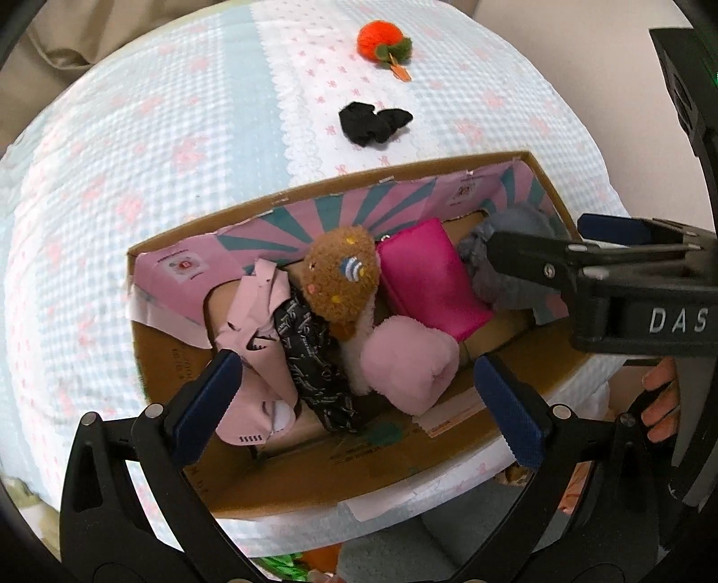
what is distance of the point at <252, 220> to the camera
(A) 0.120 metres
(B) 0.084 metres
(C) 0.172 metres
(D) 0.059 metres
(C) 0.172 metres
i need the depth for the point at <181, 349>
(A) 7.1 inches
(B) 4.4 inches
(A) 7.1 inches
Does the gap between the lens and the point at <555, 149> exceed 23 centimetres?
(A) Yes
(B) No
(A) Yes
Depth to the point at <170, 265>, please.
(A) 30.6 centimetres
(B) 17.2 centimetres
(B) 17.2 centimetres
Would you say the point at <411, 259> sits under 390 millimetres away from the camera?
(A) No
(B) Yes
(B) Yes
